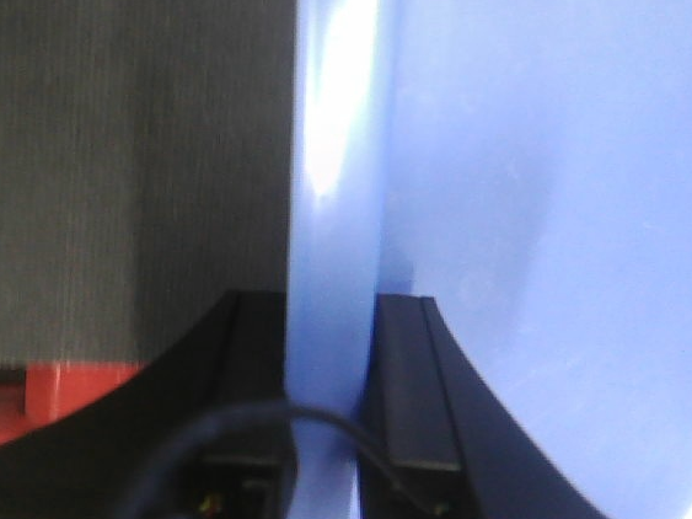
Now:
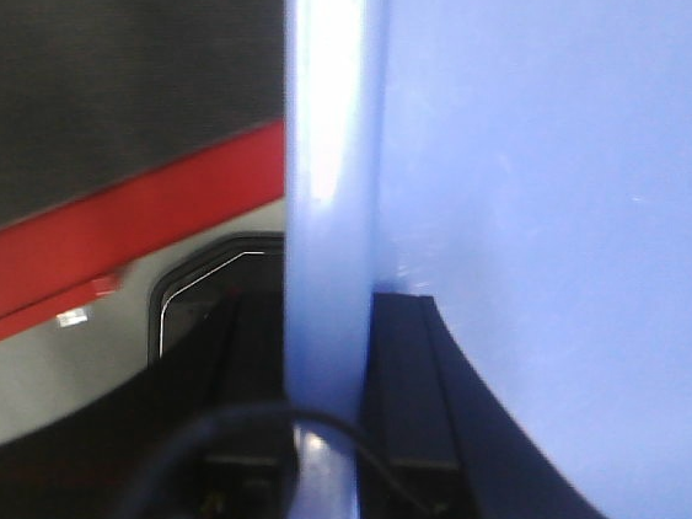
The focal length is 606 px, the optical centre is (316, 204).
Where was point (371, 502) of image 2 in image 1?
on the gripper
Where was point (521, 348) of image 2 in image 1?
hidden
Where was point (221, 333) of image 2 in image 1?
on the gripper
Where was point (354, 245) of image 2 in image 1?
moved
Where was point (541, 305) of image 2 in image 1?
[556, 411]
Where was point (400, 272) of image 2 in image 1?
hidden
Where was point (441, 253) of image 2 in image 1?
hidden
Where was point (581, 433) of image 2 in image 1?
out of view
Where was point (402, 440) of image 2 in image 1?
on the gripper
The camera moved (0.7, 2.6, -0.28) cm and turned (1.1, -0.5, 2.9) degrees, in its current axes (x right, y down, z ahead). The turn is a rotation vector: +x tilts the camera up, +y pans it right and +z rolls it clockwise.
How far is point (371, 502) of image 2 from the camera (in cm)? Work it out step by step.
Same point in image 1: it moves with the camera, so can't triangulate
Depth by eye ≈ 8.2 cm
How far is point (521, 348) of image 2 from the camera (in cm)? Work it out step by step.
Same point in image 1: hidden, so can't triangulate
Depth by eye ≈ 15.8 cm
